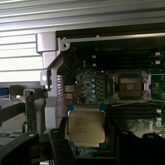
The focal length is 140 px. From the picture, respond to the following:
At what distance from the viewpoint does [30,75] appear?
1.277ft

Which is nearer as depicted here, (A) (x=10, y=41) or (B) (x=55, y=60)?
(B) (x=55, y=60)

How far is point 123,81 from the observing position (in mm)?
341

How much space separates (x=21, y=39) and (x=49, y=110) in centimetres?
27.8

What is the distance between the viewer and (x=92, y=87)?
0.35 meters

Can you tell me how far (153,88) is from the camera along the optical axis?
1.117ft

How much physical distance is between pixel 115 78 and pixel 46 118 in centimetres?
20.2

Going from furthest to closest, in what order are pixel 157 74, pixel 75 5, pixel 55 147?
pixel 75 5
pixel 157 74
pixel 55 147

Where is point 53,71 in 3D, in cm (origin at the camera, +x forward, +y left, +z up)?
(22.4, 4.8, 1.9)

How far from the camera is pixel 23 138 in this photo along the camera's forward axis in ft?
0.29

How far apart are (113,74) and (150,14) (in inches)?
7.27

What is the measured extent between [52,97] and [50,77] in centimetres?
3.3

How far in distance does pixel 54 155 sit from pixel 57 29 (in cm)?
36.0

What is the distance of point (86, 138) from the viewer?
0.14 m

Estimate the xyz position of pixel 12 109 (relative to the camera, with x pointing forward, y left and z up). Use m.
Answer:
(0.337, 0.178, -0.070)

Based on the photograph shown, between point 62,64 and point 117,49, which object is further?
point 117,49

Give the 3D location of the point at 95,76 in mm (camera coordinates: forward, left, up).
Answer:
(352, -34, 16)

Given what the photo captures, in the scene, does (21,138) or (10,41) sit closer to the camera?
(21,138)

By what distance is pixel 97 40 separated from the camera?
7.99 inches

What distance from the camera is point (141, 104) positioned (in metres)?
0.34

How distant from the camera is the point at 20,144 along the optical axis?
8.1cm

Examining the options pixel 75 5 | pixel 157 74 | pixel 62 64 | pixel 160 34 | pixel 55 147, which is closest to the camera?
pixel 55 147

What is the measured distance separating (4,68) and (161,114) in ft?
1.48
